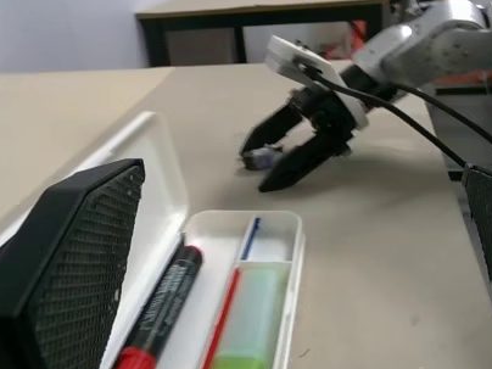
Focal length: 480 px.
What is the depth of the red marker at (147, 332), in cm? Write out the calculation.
Physical size ≈ 2.0 cm
Edge pixels: (134, 326), (166, 342)
Size in pixels = √((166 - 134)² + (342 - 326)²) = 36 px
Depth = focal length × physical size / size in pixels = 480 × 2.0 / 36 = 26.7 cm
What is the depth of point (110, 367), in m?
0.254
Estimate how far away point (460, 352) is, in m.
0.250
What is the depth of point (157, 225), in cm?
34.3
